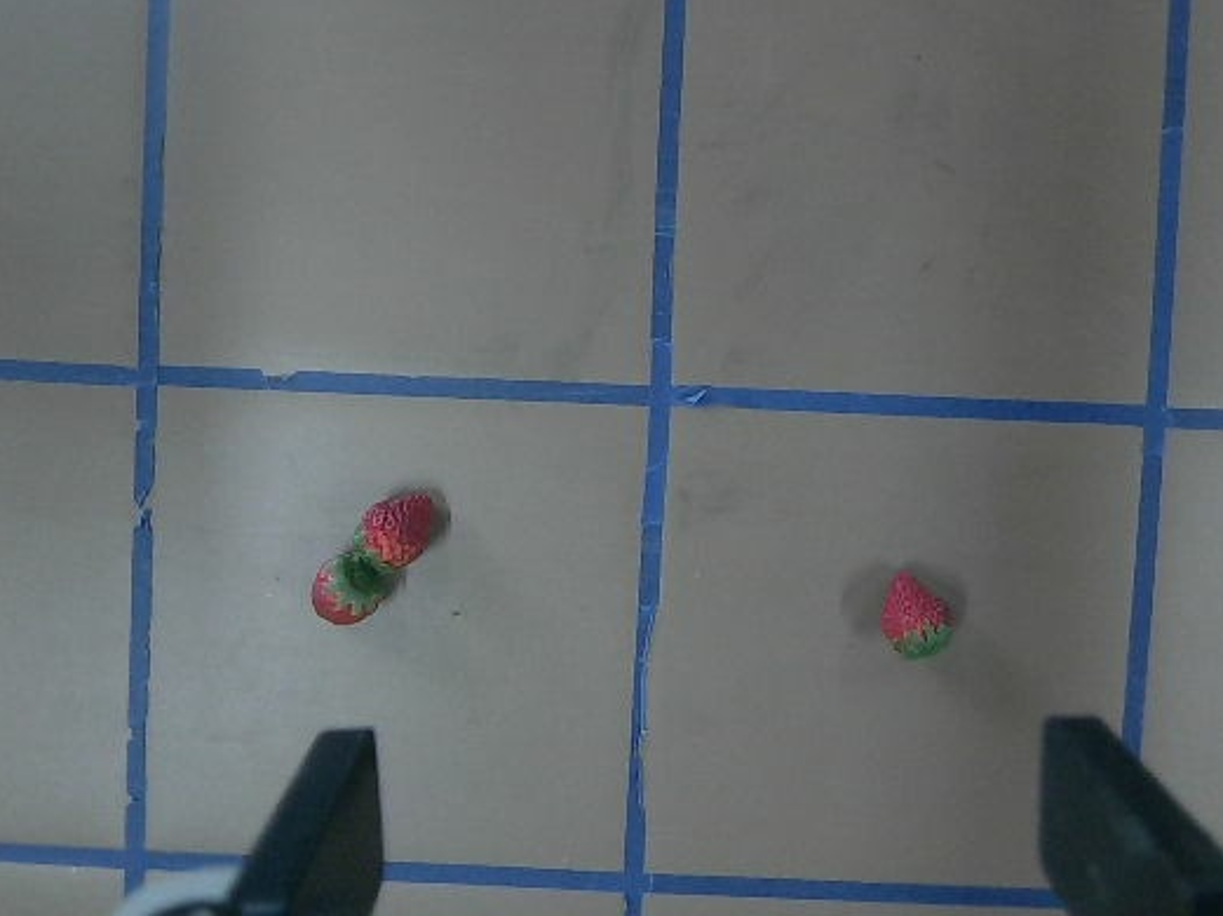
Q: How much jaw opening does the strawberry located at (916, 621) require?
A: Somewhere near 3.1 cm.
